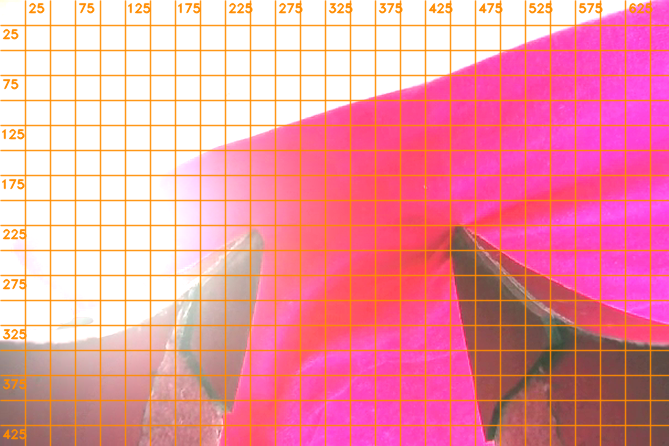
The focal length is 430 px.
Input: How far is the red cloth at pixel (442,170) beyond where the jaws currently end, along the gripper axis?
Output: 0.4 inches
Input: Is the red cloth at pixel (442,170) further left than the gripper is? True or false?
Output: false
